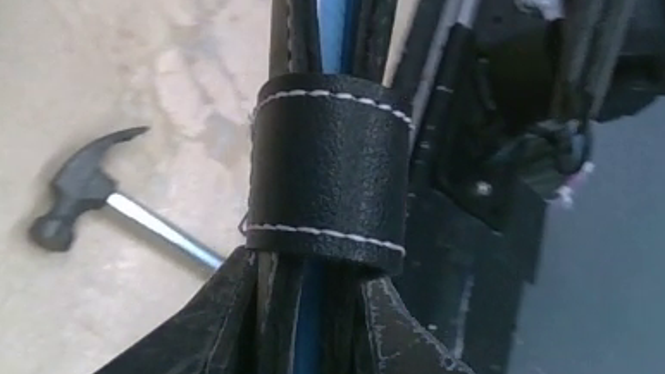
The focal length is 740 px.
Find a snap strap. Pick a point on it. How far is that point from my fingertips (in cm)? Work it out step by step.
Where the fingertips would meet: pixel (308, 266), depth ~ 14.8 cm
Snap strap: pixel (335, 124), depth ~ 8.7 cm
Ahead = object depth - fingertip depth = 8.7 - 14.8 = -6.1 cm
Right of the fingertips ~ 0.6 cm
Down from the fingertips ~ -2.7 cm
Straight-line distance = sqrt(ahead**2 + right**2 + down**2) = sqrt((-6.1)**2 + 0.6**2 + (-2.7)**2) = 6.7 cm
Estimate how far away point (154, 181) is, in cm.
33.9
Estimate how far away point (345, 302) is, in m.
0.087
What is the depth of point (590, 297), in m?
0.551
